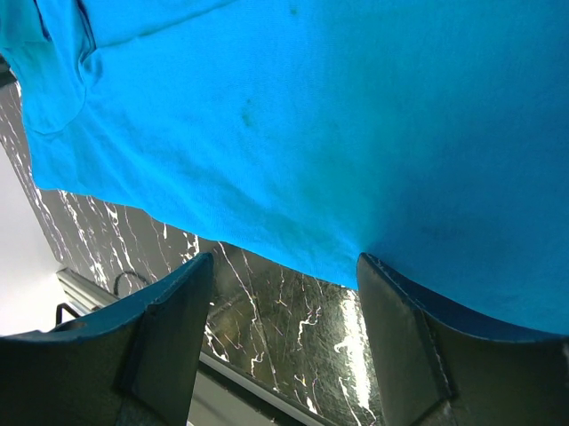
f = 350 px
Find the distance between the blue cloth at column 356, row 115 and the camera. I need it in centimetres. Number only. 13.3
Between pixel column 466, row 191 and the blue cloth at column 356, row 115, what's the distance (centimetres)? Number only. 4.8
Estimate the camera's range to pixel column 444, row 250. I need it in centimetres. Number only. 13.1
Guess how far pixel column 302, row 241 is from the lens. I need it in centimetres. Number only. 17.2
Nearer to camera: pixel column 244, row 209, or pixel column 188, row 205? pixel column 244, row 209
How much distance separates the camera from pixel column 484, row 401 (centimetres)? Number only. 5.8
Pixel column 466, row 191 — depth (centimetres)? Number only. 11.8
